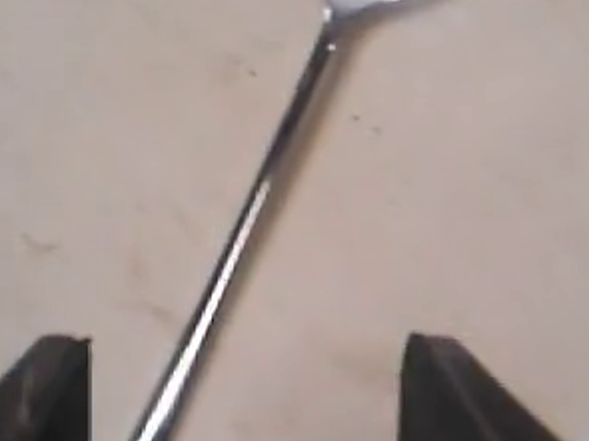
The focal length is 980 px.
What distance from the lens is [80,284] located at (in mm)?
211

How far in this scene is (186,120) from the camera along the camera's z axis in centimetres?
20.1

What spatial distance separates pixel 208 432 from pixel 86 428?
10.7 cm

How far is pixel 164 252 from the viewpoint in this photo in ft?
0.68

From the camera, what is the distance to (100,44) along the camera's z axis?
0.20 metres

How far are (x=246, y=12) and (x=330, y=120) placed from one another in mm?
28

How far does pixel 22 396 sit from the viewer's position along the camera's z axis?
9.8cm

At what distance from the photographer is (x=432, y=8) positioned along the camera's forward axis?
190 millimetres

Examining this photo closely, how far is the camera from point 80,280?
8.31 inches

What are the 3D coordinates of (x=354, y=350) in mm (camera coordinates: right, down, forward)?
(12, 27, 208)

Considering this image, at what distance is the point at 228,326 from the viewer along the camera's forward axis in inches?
8.30

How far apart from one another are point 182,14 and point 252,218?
4.4cm

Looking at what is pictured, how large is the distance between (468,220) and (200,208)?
55 millimetres

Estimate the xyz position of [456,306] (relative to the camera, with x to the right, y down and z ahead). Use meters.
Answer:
(0.033, 0.017, 0.203)

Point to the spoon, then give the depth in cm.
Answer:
(276, 146), 20.0 cm
